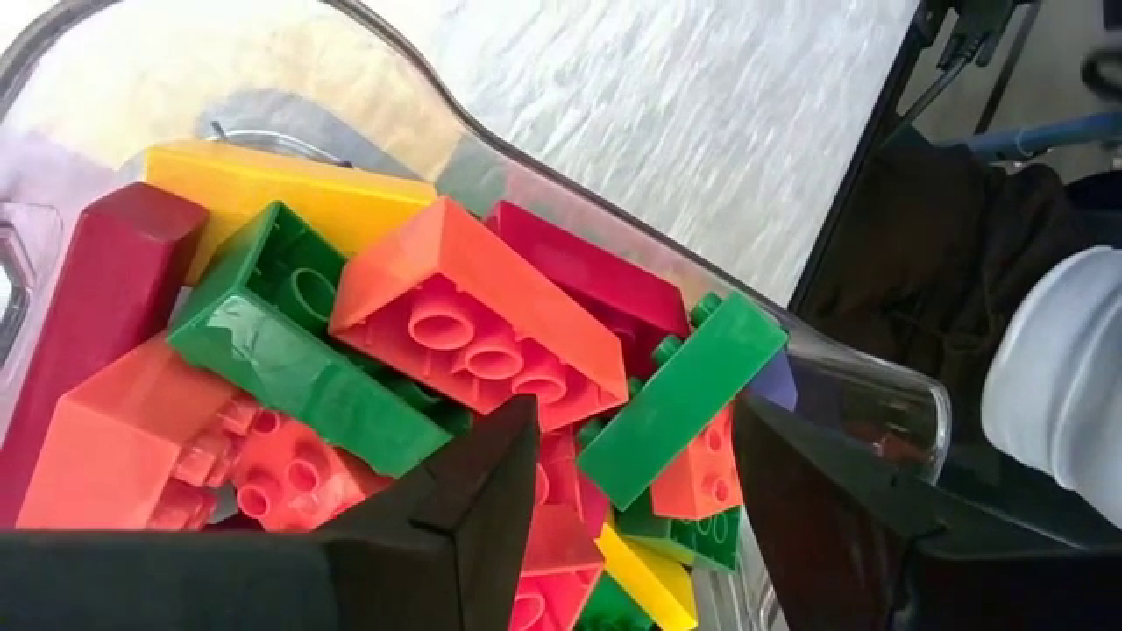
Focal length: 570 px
For someone standing opposite the camera and facing it, is the long red block at (449, 309) to their left or right of the small green block at (698, 542)?

right

Suppose the long red block at (449, 309) gets carried past the small green block at (698, 542) to its far side. Would it go right or left across the image?

right

For which would a laser rangefinder at the camera measure a shorter light flight time: the small green block at (698, 542) or the long red block at (449, 309)?

the long red block

Does `assert z(the small green block at (698, 542)) <= z(the long red block at (449, 309))` pass, with z the distance along the camera's optical axis?

no

